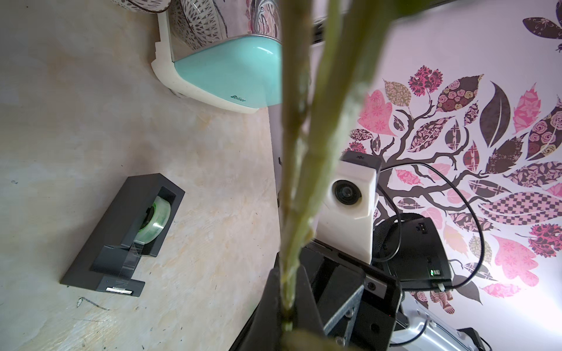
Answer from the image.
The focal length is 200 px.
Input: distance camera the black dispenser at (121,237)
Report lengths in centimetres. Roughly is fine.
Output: approximately 19 centimetres
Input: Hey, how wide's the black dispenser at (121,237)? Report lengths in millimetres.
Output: approximately 69 millimetres
